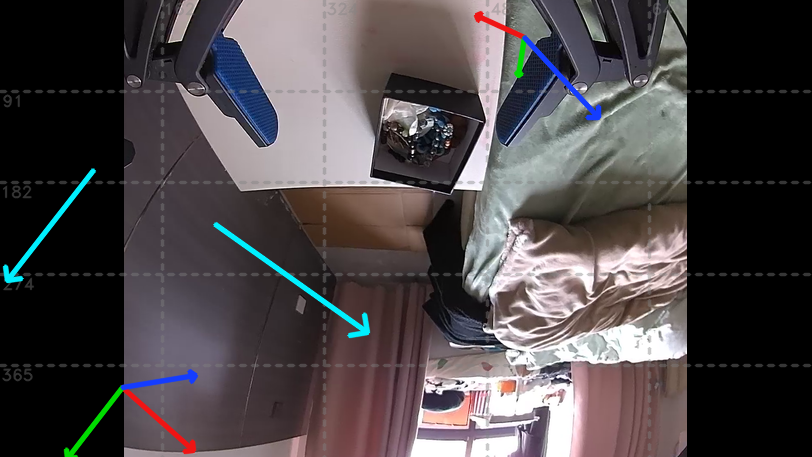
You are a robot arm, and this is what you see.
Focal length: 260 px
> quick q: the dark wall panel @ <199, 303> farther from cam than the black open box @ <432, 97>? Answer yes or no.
yes
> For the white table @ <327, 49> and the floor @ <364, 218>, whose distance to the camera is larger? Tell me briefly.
Farther: the floor
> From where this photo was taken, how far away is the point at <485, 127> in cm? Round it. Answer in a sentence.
I'd estimate 30 centimeters.
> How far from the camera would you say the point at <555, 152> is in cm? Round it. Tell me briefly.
31 centimeters.
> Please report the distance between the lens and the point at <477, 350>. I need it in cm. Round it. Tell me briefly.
Roughly 151 centimeters from the viewpoint.
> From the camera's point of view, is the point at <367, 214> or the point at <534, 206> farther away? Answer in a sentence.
My answer is the point at <367, 214>.
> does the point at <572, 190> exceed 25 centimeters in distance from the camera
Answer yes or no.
yes
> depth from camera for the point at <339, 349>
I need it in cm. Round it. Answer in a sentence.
The camera is 146 centimeters from the point at <339, 349>.
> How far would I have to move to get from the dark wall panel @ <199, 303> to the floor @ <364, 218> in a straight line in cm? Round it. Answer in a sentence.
They're about 82 centimeters apart.
